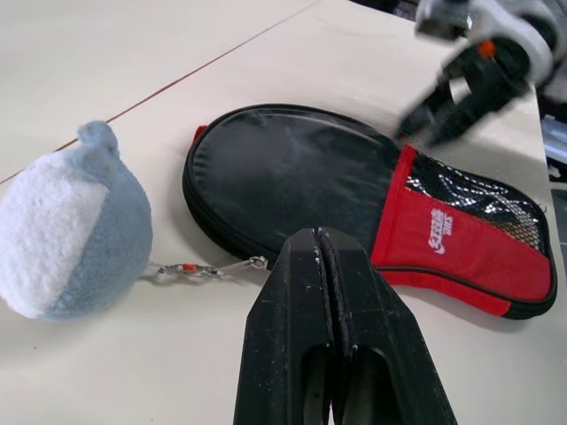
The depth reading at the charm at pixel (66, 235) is 13.3 cm.
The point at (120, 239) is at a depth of 15.1 cm.
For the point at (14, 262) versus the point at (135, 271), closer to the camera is the point at (14, 262).
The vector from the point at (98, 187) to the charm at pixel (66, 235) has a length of 2.3 cm.
